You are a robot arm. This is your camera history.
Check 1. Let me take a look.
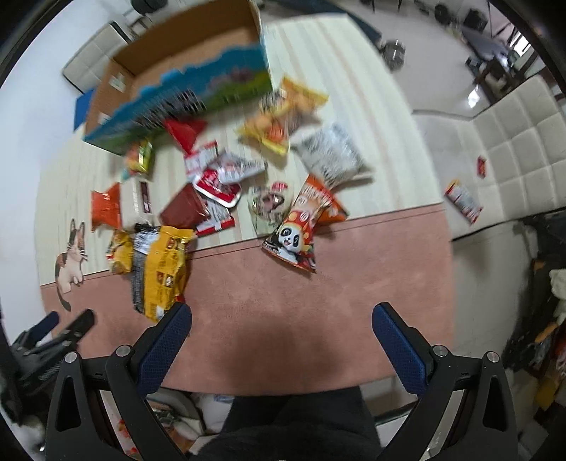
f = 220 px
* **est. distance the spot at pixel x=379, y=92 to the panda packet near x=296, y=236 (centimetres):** 26.9
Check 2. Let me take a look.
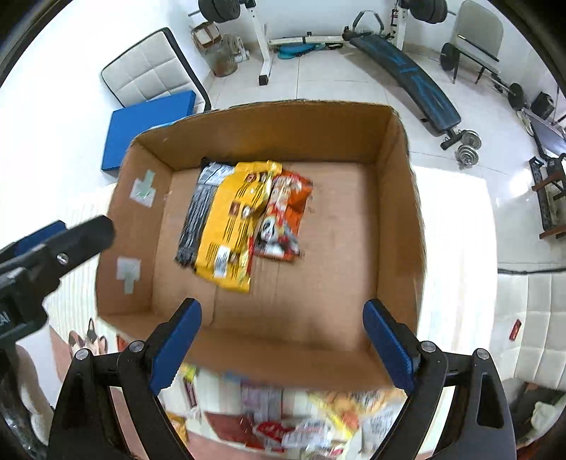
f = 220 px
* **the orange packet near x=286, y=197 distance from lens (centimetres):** 25.9
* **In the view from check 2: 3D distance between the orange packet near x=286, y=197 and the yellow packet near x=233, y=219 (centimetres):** 6.9
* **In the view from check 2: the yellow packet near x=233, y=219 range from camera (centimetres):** 26.1
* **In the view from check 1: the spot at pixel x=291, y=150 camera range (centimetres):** 28.6
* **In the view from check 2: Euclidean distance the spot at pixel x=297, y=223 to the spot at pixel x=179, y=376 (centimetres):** 29.4
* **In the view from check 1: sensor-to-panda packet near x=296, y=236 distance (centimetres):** 26.7
